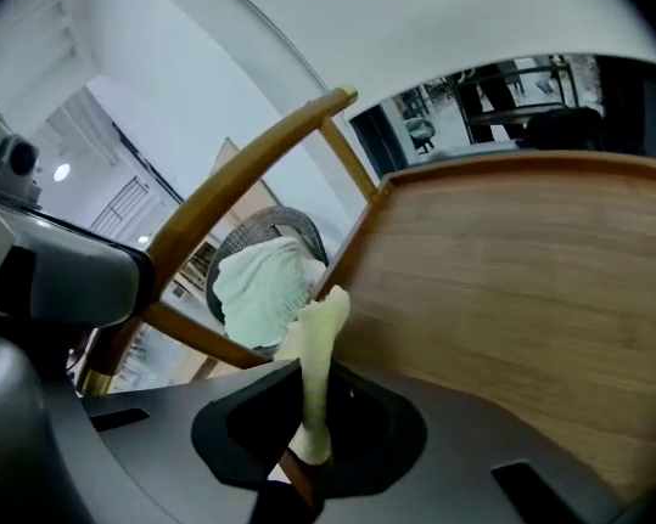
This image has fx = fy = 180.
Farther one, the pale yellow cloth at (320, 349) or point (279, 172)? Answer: Point (279, 172).
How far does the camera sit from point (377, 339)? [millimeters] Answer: 117 mm.
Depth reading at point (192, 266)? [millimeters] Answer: 1907 mm.
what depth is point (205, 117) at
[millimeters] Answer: 554 mm.
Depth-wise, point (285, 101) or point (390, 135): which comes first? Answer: Point (285, 101).
